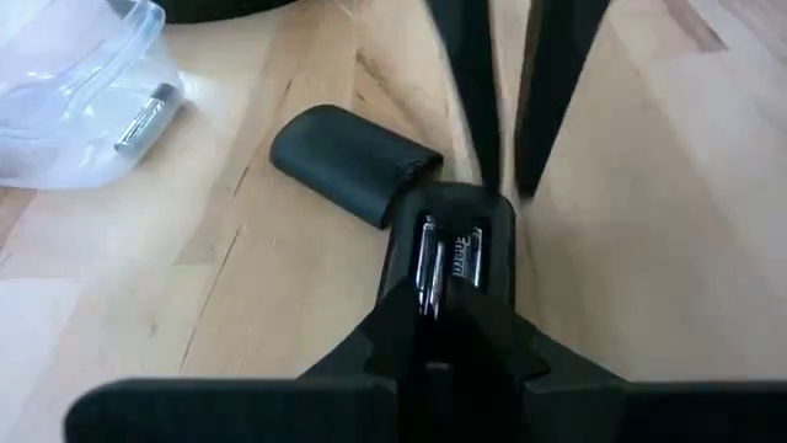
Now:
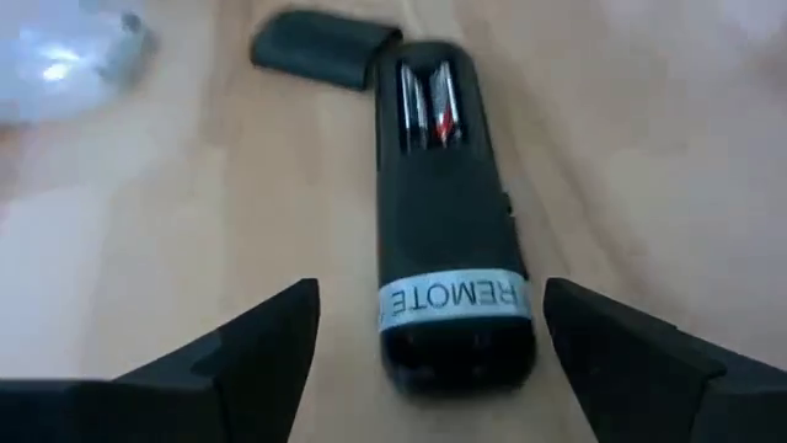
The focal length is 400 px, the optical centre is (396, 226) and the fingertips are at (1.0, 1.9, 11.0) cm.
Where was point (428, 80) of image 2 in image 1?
[453, 246]
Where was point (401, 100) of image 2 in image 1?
[415, 261]
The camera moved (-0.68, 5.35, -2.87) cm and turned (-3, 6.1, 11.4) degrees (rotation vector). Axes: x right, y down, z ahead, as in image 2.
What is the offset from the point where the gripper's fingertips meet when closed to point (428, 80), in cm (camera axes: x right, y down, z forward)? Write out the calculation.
In image 1: (453, 246)
Lens distortion: small
Corrected for the turn = (453, 246) rotated by (3, -6.1, -11.4) degrees = (411, 218)
Parallax in y = 218 − 80 = 138 px
Pixels from centre = 218 − 226 = -8 px
Depth = (focal length × move down − pixels from centre × move ahead) / parallax = (400 × 5.35 − (-8) × (-2.87)) / 138 = (2140 − 22.96) / 138 = 2117.04 / 138 = 15.3 cm
Right of the camera = (x − centre x) × depth / focal length = (428 − 396) × 15.3 / 400 = 1.2 cm
Down from the camera = (y − centre y) × depth / focal length = (80 − 226) × 15.3 / 400 = -5.6 cm
From the fingertips = (right, down, depth) − fingertips = (1.2, -5.6, 15.3) − (1.0, 1.9, 11.0) = (0.2, -7.5, 4.3) cm
Between the fingers? no
